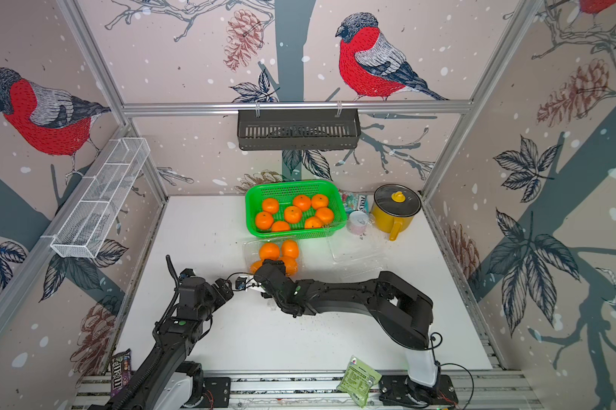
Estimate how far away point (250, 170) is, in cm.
117.9
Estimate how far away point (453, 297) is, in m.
0.933
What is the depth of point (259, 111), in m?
0.917
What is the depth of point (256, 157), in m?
1.136
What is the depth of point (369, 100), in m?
0.953
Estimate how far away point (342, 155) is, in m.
1.126
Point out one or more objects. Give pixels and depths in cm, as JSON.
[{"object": "green snack packet", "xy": [354, 201], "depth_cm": 116.0}, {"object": "brown candy bag", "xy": [121, 363], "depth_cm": 78.7}, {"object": "green sachet on rail", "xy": [355, 382], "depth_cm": 75.4}, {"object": "yellow pot with lid", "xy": [395, 205], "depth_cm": 102.6}, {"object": "black wire shelf basket", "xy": [261, 129], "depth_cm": 107.8}]
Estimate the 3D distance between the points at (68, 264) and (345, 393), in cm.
82.6
